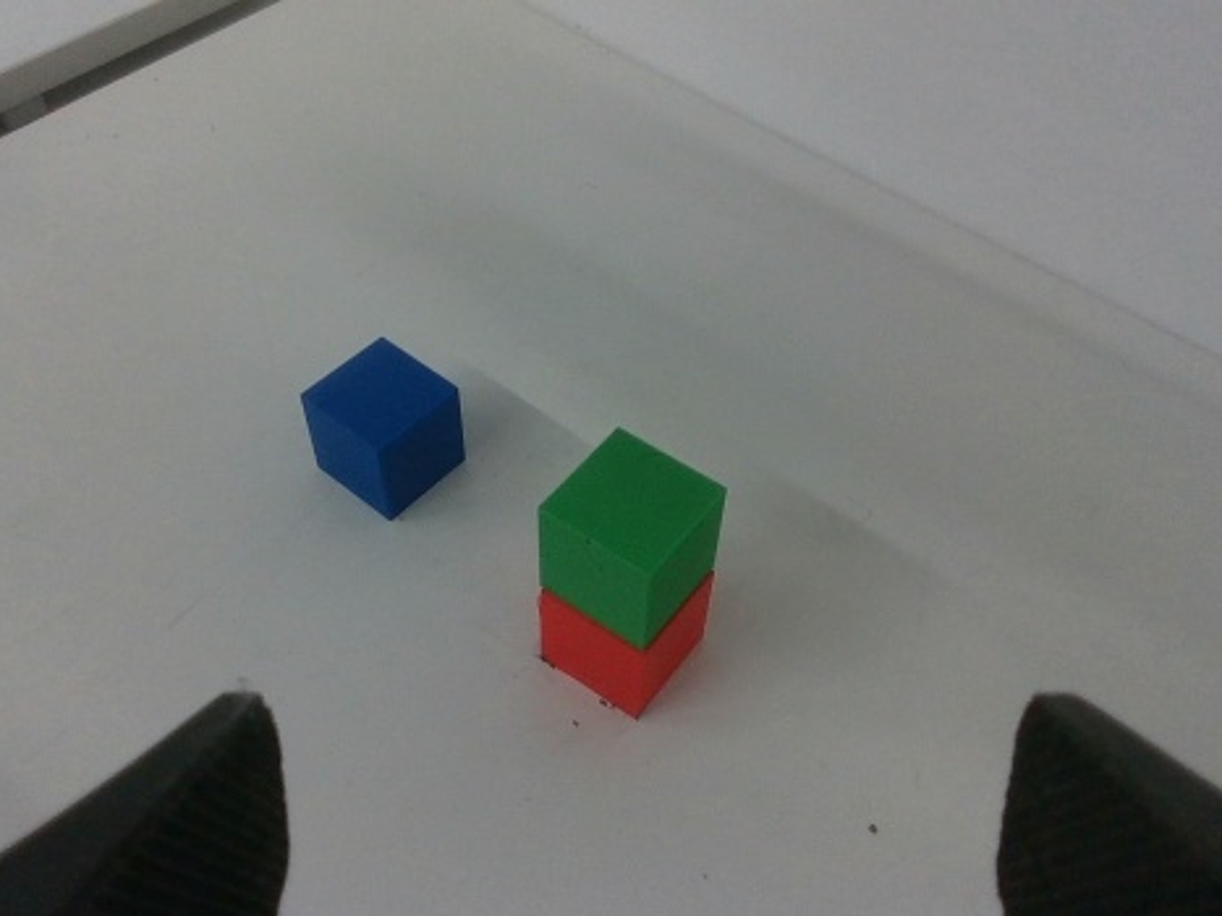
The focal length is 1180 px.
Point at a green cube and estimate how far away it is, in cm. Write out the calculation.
Location: (629, 519)
Edges: (578, 609), (677, 461)
Apparent size = sqrt((677 - 578)^2 + (609 - 461)^2) = 178 px
Real size: about 6.7 cm
Depth = focal length * real size / apparent size = 1180 * 6.7 / 178 = 44.4 cm
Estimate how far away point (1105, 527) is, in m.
0.55
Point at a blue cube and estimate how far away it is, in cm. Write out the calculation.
Location: (385, 427)
Edges: (338, 367), (433, 482)
Apparent size = sqrt((433 - 338)^2 + (482 - 367)^2) = 149 px
Real size: about 6.7 cm
Depth = focal length * real size / apparent size = 1180 * 6.7 / 149 = 53.1 cm
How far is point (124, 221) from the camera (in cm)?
66.3
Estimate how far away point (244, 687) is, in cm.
48.3
